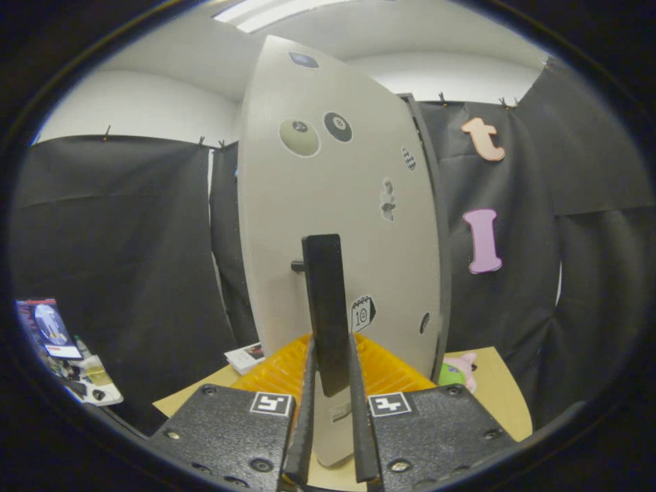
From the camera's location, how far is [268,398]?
0.06 m

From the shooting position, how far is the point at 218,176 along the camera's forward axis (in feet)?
2.75

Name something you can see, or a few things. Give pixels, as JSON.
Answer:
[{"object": "orange tray", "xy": [389, 372]}, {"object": "counter", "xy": [501, 383]}, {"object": "cabinet door", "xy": [337, 204]}]

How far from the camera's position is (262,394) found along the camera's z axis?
0.201 ft

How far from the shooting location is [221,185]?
0.83 metres
